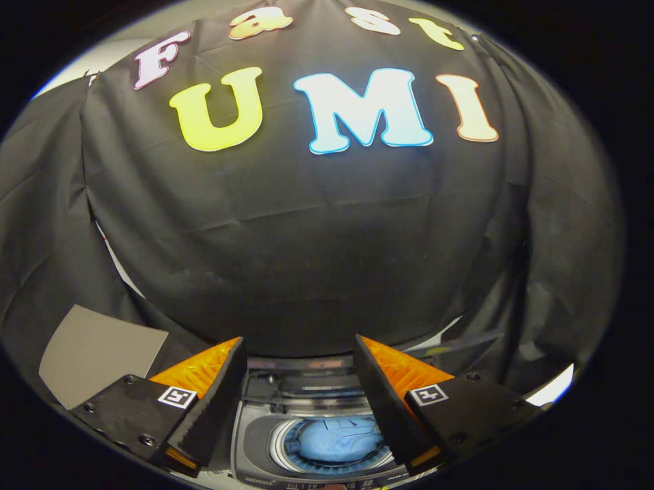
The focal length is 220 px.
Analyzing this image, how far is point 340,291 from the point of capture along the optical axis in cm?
79.1

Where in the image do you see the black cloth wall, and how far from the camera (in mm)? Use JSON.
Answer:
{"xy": [298, 237], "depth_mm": 694}

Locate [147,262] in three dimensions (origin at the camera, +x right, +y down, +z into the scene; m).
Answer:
(-0.709, 0.071, 0.676)

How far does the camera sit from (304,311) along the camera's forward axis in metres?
0.834

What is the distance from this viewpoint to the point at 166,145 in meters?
0.517

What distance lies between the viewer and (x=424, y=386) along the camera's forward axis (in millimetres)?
76

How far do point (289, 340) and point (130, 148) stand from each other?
1.127 metres

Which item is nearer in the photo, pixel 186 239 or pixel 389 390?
pixel 389 390

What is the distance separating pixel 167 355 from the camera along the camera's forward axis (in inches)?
7.59

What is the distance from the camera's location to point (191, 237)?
67.1 cm

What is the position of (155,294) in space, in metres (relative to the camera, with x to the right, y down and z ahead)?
(-0.748, 0.244, 0.747)

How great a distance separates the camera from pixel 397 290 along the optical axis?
2.618 feet

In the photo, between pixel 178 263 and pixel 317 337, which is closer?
pixel 178 263

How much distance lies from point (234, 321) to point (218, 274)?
28.1cm

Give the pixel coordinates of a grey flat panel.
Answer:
(93, 354)

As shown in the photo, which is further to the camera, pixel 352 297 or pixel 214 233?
pixel 352 297

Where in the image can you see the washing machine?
(257, 442)

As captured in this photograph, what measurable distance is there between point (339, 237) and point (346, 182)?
0.634ft

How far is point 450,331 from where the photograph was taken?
1027 millimetres

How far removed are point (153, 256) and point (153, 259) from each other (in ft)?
0.061

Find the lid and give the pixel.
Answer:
[298,384]
